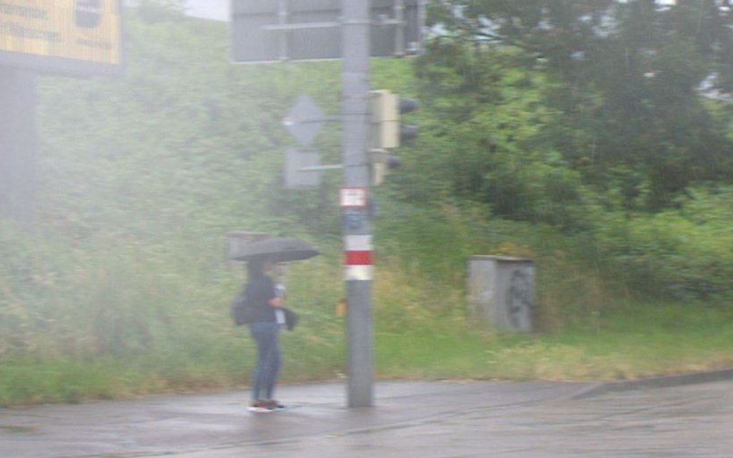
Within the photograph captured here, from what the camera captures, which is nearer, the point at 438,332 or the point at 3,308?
the point at 3,308

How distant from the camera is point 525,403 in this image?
31.6 meters

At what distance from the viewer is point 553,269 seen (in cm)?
4492

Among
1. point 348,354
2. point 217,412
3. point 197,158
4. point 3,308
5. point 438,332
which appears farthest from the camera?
point 197,158

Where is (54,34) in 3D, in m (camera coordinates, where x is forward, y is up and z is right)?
(36.05, 2.29, -3.69)

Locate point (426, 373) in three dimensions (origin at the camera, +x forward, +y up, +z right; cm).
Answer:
(3536, -168, 69)

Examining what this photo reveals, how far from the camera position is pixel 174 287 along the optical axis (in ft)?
111

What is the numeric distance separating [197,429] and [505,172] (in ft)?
90.3

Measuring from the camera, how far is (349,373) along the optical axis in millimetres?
35190

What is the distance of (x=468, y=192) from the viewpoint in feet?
176

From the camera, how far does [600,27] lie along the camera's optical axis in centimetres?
4798

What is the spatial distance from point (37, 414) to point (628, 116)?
2051 centimetres

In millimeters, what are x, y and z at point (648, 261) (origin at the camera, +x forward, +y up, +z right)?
(50744, -540, 4686)

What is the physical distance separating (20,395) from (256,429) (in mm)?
3328

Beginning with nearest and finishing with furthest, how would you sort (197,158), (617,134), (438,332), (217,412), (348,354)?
(217,412) < (348,354) < (438,332) < (197,158) < (617,134)

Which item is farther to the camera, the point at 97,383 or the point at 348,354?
the point at 348,354

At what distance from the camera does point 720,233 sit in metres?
58.5

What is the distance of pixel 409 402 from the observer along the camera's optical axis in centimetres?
3084

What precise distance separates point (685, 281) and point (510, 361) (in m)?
15.8

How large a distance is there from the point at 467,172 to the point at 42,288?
23158 millimetres

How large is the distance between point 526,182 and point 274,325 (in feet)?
82.8

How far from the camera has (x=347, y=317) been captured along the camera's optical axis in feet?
120

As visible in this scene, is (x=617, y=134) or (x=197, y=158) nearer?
(x=197, y=158)
